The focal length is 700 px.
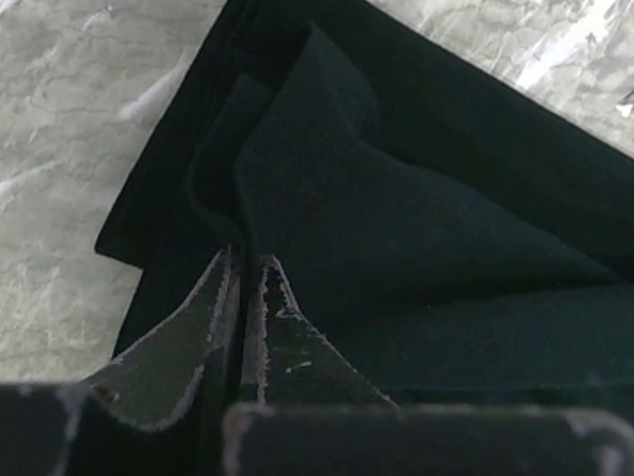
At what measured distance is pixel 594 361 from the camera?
29.0 cm

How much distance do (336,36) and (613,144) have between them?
0.134m

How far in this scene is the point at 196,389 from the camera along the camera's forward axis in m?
0.078

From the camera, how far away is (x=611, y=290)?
11.40 inches

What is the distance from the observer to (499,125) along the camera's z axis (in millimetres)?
252

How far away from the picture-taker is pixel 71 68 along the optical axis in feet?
0.620

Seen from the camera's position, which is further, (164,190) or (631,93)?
(631,93)

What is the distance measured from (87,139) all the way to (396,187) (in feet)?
0.340

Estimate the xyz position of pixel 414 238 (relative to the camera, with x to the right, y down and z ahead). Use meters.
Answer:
(0.034, 0.000, 0.248)

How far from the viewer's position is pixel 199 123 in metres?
0.208

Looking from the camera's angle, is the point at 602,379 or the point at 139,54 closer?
the point at 139,54

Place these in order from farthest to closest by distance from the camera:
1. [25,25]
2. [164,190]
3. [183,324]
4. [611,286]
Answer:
[611,286], [164,190], [25,25], [183,324]

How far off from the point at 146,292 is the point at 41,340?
3.6 centimetres

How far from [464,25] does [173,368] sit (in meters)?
0.186

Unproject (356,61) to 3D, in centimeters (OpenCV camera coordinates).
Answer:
(1.2, -5.7, 22.1)

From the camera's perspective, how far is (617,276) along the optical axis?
0.982 ft

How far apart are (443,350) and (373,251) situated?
4.9 cm

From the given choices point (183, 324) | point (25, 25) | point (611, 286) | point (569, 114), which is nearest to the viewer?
point (183, 324)

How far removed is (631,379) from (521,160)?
11.1 centimetres

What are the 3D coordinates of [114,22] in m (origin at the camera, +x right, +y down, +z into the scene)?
(-0.057, -0.061, 0.189)

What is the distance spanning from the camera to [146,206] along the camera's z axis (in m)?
0.212

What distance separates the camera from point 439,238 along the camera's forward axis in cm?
25.3

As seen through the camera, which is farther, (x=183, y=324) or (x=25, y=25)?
(x=25, y=25)
